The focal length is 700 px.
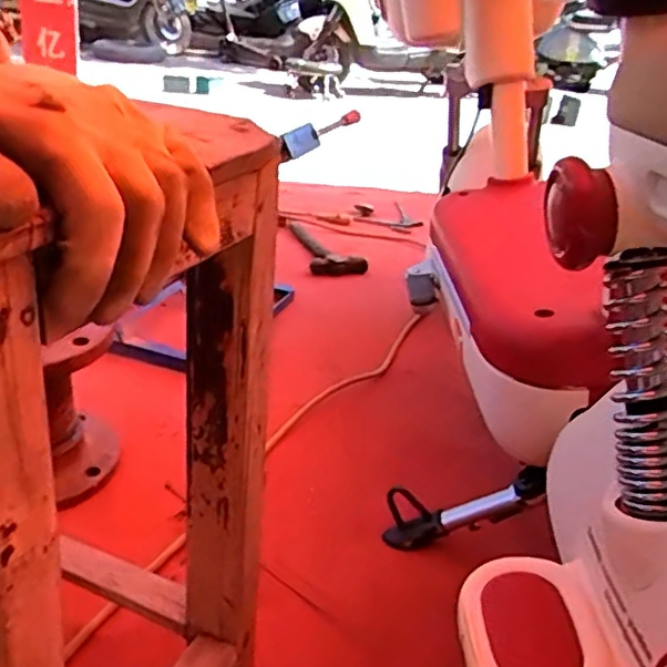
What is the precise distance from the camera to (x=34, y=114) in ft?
0.765

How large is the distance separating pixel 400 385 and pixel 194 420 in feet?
2.328

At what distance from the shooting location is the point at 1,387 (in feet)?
0.786

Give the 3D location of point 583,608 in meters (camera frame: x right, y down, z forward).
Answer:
(0.168, 0.185, 0.469)

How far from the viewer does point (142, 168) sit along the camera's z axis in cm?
25.3

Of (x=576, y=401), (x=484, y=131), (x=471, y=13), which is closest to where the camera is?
(x=576, y=401)

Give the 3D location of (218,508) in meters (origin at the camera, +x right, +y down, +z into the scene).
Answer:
(-0.079, 0.121, 0.483)

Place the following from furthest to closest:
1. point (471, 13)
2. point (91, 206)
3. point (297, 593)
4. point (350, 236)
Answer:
1. point (350, 236)
2. point (471, 13)
3. point (297, 593)
4. point (91, 206)

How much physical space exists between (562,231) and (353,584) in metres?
0.479

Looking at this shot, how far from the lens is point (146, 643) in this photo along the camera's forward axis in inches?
24.47

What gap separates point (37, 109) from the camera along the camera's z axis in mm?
233

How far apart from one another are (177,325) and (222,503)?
0.873m

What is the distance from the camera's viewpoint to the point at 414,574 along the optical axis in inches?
30.16

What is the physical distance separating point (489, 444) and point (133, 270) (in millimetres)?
818

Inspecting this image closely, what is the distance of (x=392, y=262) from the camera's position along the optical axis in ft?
5.409

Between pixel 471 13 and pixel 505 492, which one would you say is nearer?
pixel 505 492

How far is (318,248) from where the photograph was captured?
1.604 metres

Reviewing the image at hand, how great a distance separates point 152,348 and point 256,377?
70.8 centimetres

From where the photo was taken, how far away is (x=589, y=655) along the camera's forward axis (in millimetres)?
448

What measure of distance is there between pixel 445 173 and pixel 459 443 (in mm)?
537

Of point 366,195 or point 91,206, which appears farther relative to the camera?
point 366,195

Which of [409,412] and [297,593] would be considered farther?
[409,412]

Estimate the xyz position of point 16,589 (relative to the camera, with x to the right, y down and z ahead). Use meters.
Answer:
(-0.123, 0.100, 0.271)
